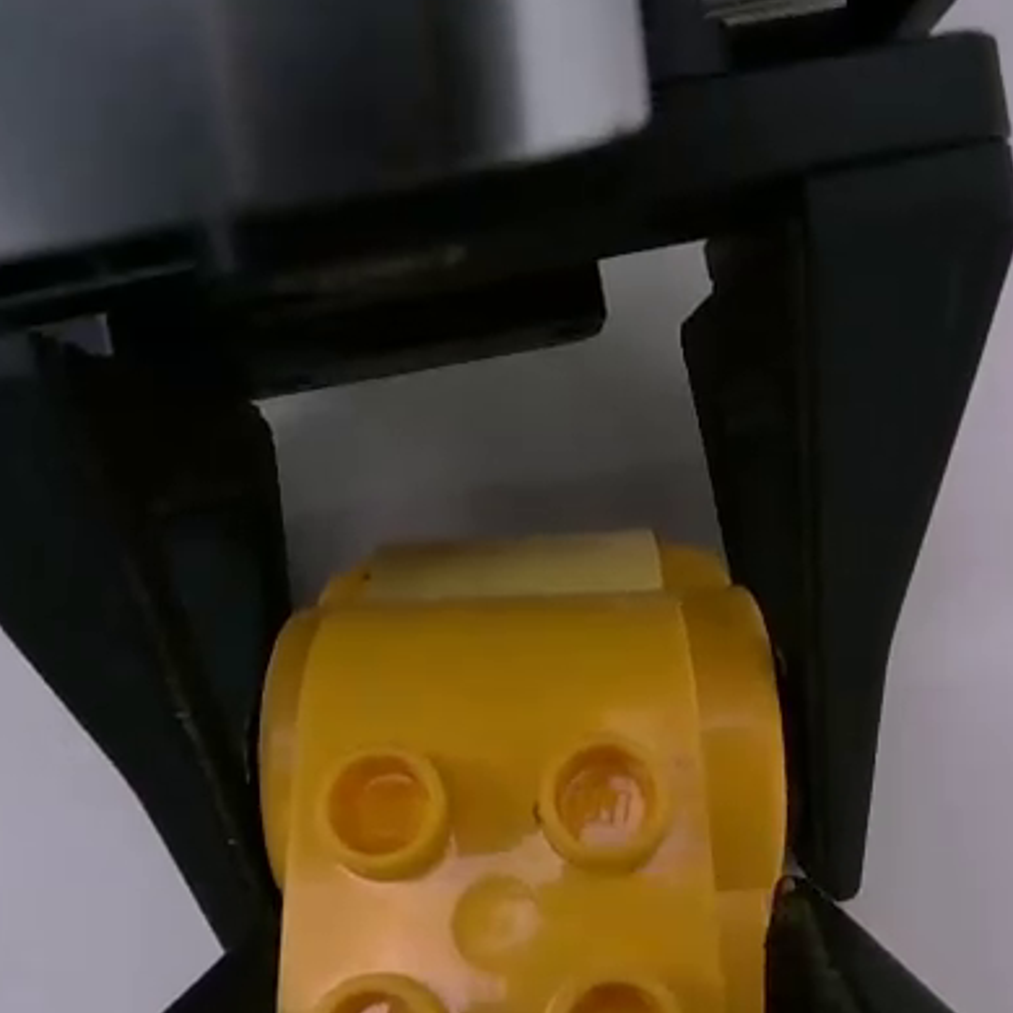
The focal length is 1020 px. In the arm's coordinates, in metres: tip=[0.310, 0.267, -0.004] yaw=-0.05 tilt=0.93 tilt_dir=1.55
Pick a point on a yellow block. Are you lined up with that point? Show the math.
Yellow block: at (523, 790)
Spot straight below the gripper: (553, 941)
Gap right in the image ≈ -0.001 m
Gap up in the image ≈ 0.008 m
Image right, in the arm's axes = (cos(yaw), sin(yaw)) = (cos(-0.05), sin(-0.05)) = (0.999, -0.050)
Image up, in the arm's axes = (-sin(yaw), cos(yaw)) = (0.050, 0.999)
Move = gap right × image right + gap up × image up = -0.001 × (0.999, -0.050) + 0.008 × (0.050, 0.999) = (-0.001, 0.008) m
New position = tip + move = (0.310, 0.267) + (-0.001, 0.008) = (0.309, 0.275) m
Length of the move = √((-0.001)² + 0.008²) = 0.008 m
Lined up (within 0.02 m)? 0.008 < 0.02, so yes
